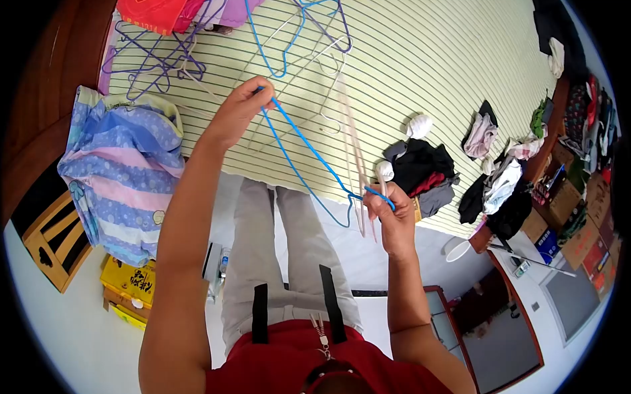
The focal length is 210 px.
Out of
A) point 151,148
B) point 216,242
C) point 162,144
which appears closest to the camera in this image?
point 162,144

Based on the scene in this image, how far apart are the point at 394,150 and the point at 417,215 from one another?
312 mm

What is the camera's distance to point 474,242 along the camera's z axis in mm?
1067

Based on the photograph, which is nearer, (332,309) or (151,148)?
(332,309)

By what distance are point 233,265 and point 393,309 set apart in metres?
0.411

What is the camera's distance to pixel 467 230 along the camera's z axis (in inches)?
41.63

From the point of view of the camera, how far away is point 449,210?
0.892 m

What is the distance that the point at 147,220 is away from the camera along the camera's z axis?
0.545 m

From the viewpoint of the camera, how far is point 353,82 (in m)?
0.506

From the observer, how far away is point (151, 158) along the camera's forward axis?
0.535 metres

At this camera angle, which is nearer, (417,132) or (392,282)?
(392,282)

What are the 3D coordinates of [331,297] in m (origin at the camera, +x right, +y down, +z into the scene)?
(0.032, 0.203, 0.378)

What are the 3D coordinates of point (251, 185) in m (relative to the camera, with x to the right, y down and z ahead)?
(-0.254, -0.044, 0.788)

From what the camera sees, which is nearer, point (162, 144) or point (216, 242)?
point (162, 144)

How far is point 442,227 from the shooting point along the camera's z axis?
3.176 ft

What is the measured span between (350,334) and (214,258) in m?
1.099

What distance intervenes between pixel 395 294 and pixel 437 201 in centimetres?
57.0

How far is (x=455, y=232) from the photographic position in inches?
41.64

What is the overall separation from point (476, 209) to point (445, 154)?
0.481 metres

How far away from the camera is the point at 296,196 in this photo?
2.602 feet

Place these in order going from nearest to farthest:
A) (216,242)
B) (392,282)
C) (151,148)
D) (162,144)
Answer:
1. (392,282)
2. (162,144)
3. (151,148)
4. (216,242)

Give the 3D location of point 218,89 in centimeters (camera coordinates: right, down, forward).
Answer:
(-26.9, -29.3, 46.4)

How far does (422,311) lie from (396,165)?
485 mm
